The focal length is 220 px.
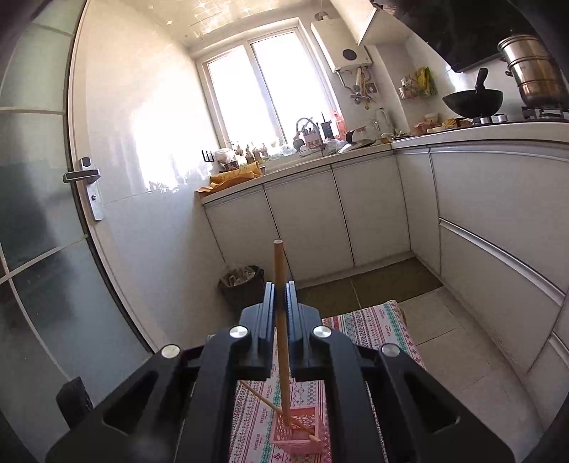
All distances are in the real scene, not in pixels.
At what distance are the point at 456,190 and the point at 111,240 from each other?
113.4 centimetres

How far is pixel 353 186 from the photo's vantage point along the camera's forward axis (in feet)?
3.87

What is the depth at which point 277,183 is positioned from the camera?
1216 mm

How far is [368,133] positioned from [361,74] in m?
0.53

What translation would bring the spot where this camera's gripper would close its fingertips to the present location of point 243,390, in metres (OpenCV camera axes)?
(-0.093, 0.351, 0.316)

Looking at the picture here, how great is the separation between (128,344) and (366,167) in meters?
1.32

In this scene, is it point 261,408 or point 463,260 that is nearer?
point 261,408

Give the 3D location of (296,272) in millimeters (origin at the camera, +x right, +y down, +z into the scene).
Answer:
(103, 231, 1382)

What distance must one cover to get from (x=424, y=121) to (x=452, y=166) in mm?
895

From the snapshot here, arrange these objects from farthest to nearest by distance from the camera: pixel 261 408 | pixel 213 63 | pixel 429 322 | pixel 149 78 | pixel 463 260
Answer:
pixel 213 63 → pixel 149 78 → pixel 429 322 → pixel 463 260 → pixel 261 408

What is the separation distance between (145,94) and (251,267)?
1189 mm

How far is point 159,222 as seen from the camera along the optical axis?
32.96 inches

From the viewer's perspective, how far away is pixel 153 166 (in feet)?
2.81

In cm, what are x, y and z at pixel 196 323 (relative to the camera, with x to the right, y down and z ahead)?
(-38.4, 40.1, 89.3)

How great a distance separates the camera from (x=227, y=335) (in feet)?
0.25

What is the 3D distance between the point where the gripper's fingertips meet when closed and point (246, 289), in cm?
106.9

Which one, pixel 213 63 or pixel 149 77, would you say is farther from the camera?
pixel 213 63

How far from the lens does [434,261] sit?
944mm

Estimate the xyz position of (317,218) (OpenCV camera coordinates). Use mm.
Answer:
(213, -103, 1257)

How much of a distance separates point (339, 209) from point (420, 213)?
1.545 feet

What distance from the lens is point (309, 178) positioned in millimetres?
1191

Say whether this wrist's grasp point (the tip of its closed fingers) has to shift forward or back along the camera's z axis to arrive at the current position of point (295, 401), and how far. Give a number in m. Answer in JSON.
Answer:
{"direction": "forward", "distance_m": 0.256}

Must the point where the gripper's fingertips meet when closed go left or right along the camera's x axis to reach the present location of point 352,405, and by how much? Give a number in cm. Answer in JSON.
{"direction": "right", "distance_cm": 1.9}

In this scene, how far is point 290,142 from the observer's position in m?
1.75

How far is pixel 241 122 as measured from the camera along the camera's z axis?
69.49 inches

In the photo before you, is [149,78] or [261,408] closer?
[261,408]

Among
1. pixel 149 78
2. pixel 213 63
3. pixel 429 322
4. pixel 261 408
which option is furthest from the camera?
pixel 213 63
